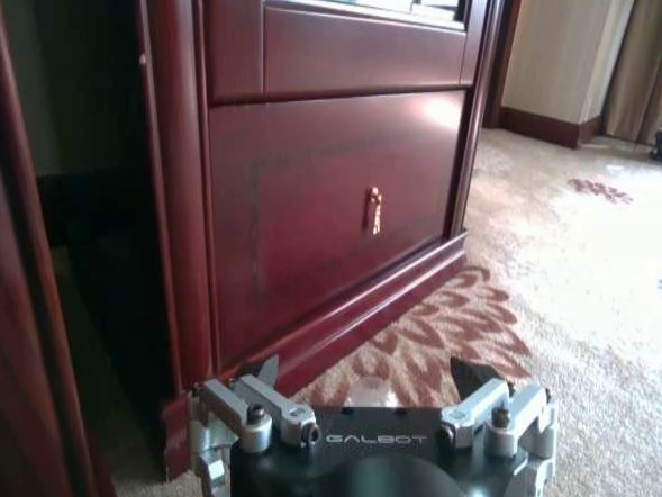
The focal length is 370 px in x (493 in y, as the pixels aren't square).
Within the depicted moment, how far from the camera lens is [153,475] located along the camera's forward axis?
392 mm

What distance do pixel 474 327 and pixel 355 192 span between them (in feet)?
0.970

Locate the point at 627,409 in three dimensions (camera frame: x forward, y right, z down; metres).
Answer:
(0.501, 0.424, 0.173)

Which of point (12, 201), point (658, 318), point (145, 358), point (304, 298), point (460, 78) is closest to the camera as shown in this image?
point (12, 201)

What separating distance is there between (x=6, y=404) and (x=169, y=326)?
200 mm

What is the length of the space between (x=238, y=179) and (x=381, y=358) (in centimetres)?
30.5

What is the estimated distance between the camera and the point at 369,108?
46.3 centimetres

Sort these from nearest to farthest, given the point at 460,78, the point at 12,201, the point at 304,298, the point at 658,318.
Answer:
the point at 12,201 → the point at 304,298 → the point at 460,78 → the point at 658,318

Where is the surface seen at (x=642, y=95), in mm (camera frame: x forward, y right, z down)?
(2007, 1791, -662)

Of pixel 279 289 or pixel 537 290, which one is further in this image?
pixel 537 290

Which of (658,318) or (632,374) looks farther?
(658,318)

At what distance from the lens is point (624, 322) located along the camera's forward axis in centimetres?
66.6

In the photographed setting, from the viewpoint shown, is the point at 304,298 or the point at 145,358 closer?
the point at 145,358

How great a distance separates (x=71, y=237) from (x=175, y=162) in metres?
0.461

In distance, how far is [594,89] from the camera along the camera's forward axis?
1.808 m

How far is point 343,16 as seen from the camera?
390 millimetres

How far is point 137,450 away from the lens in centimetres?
41.1

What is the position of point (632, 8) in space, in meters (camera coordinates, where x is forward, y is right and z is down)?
(1.977, 1.705, -1.019)

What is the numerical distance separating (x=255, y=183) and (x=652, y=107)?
2.550 meters

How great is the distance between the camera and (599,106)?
2.039 metres

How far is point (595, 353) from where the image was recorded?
0.587m

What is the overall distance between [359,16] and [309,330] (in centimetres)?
29.2

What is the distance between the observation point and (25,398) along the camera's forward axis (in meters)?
0.155
